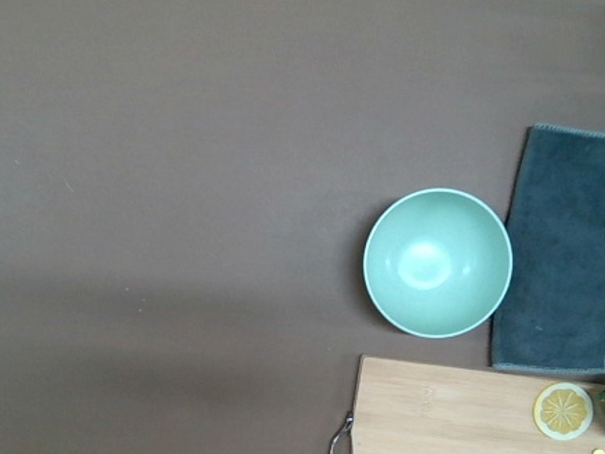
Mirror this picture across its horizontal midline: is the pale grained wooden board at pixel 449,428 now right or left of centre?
Right
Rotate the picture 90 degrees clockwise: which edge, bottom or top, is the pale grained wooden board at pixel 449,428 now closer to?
Bottom
